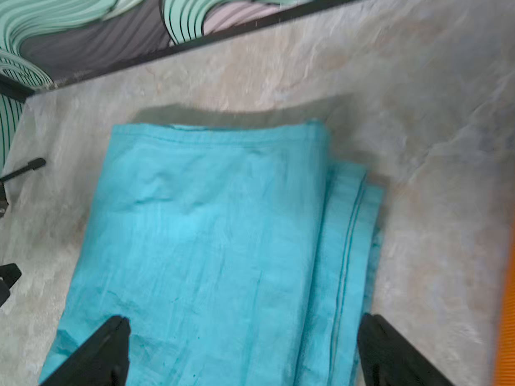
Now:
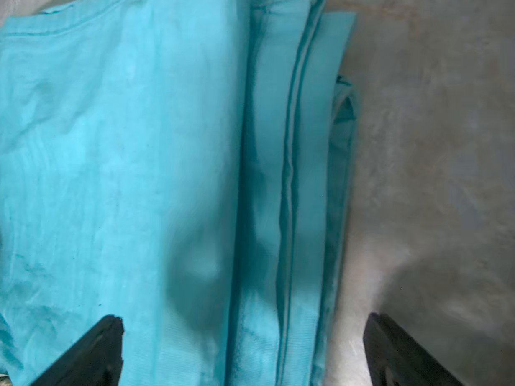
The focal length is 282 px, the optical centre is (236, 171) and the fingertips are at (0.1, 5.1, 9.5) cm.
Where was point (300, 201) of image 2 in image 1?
[347, 293]
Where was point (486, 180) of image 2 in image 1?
[450, 296]
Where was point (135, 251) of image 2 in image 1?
[231, 303]
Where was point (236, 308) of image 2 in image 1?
[300, 352]
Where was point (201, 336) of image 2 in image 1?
[283, 363]
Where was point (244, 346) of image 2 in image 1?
[303, 378]
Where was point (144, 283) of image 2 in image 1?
[236, 326]
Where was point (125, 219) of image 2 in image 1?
[226, 280]
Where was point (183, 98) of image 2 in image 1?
[284, 217]
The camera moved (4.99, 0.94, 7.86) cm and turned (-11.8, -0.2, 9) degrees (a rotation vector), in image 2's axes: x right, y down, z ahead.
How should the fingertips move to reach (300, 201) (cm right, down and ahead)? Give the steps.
In image 1: (347, 293)
Lens distortion: small
Corrected for the turn = (347, 293) rotated by (11.8, 0.2, -9) degrees = (354, 212)
Shift in x = 354 − 300 = 54 px
Pixels from centre = 354 − 236 = 118 px
Depth = (focal length × move right − pixels from centre × move ahead) / shift = (282 × 4.99 − 118 × 7.86) / 54 = (1407.18 − 927.48) / 54 = 479.7 / 54 = 8.9 cm
Right of the camera = (x − centre x) × depth / focal length = (300 − 236) × 8.9 / 282 = 2.0 cm
Down from the camera = (y − centre y) × depth / focal length = (201 − 171) × 8.9 / 282 = 0.9 cm
From the fingertips = (right, down, depth) − fingertips = (2.0, 0.9, 8.9) − (0.1, 5.1, 9.5) = (1.9, -4.2, -0.6) cm
Between the fingers? no
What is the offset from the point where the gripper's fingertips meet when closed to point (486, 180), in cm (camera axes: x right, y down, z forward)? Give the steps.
In image 1: (450, 296)
Lens distortion: small
Corrected for the turn = (450, 296) rotated by (11.8, 0.2, -9) degrees = (452, 200)
Shift in x = 452 − 486 = -34 px
Pixels from centre = 452 − 236 = 216 px
Depth = (focal length × move right − pixels from centre × move ahead) / shift = (282 × 4.99 − 216 × 7.86) / (-34) = (1407.18 − 1697.76) / (-34) = -290.58 / (-34) = 8.5 cm
Right of the camera = (x − centre x) × depth / focal length = (486 − 236) × 8.5 / 282 = 7.5 cm
Down from the camera = (y − centre y) × depth / focal length = (180 − 171) × 8.5 / 282 = 0.3 cm
From the fingertips = (right, down, depth) − fingertips = (7.5, 0.3, 8.5) − (0.1, 5.1, 9.5) = (7.4, -4.8, -1.0) cm
Between the fingers? no
